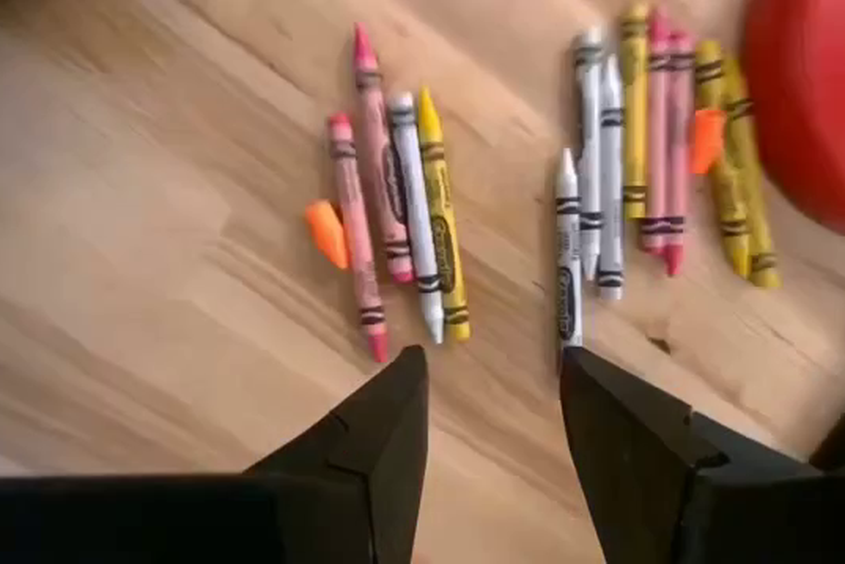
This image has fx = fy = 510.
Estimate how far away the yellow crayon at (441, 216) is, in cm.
18.9
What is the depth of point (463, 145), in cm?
19.3
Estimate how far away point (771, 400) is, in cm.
21.7
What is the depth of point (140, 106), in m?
0.18
